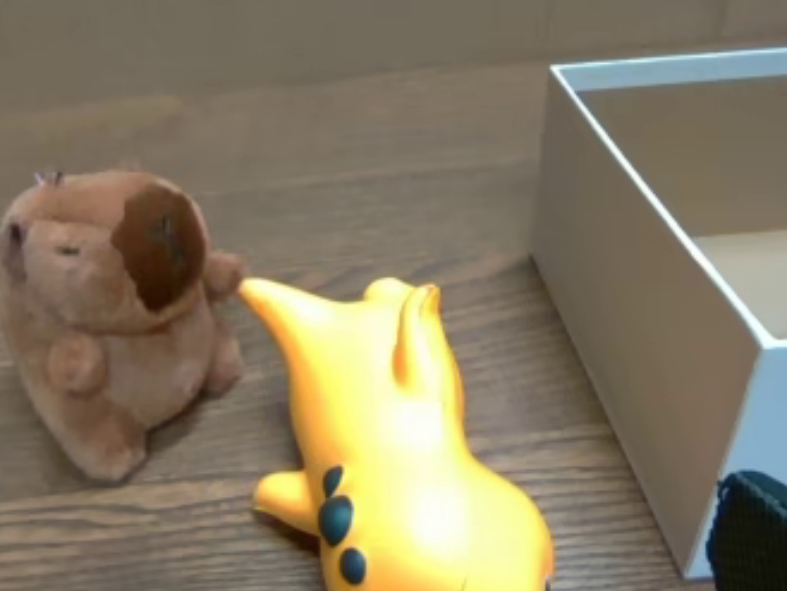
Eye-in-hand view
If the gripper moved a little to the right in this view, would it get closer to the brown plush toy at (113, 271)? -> no
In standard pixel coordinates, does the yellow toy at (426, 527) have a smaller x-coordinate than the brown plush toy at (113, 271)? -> no
